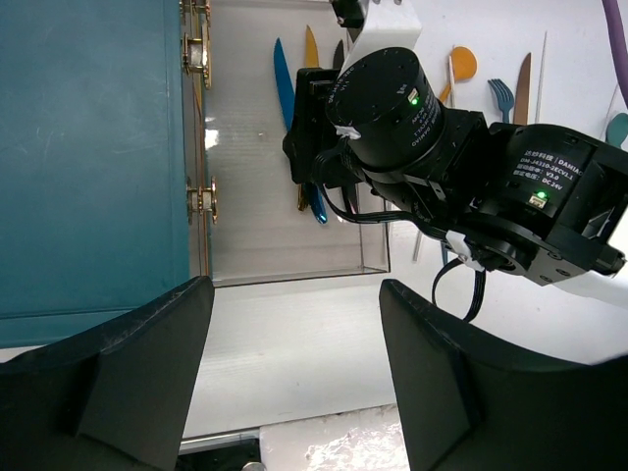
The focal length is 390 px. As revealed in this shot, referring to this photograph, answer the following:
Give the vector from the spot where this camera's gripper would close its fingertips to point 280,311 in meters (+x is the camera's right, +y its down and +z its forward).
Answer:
(-0.029, 0.064, 0.292)

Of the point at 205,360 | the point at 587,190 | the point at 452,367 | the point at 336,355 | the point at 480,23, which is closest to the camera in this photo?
the point at 452,367

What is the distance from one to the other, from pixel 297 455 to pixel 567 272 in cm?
37.0

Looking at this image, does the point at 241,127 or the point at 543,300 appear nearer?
the point at 241,127

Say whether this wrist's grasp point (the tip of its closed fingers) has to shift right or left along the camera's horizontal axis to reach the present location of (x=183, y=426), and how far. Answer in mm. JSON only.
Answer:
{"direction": "left", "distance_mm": 34}

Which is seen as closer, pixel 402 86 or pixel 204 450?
pixel 402 86

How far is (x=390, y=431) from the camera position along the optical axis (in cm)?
46.5

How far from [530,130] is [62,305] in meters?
0.26

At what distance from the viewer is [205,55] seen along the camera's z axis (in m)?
0.23

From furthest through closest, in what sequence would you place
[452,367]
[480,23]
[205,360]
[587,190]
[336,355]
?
[480,23]
[336,355]
[205,360]
[587,190]
[452,367]

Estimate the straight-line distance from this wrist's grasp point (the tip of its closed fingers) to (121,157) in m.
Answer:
0.12

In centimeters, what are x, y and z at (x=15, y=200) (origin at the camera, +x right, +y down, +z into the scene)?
(-14.4, -2.0, 18.5)

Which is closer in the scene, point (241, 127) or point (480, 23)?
point (241, 127)

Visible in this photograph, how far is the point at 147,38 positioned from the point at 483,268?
22.3 centimetres

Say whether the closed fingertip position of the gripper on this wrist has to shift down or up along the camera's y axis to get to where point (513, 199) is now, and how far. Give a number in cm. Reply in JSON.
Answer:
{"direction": "up", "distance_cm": 3.9}

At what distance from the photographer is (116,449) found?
0.08m

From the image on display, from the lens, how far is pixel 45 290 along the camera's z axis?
0.19m

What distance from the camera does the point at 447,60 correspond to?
485 millimetres

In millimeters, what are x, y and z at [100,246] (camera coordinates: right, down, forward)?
(-106, 3, 193)

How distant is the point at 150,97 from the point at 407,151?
0.14m

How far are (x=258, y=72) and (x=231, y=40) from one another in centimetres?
4.6

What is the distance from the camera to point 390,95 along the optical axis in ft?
0.64

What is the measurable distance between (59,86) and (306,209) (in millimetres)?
289

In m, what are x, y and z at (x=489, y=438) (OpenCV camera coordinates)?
(0.030, 0.033, 0.064)

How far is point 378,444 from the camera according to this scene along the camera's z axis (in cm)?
46.1

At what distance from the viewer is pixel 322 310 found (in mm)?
451

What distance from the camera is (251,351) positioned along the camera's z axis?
0.43m
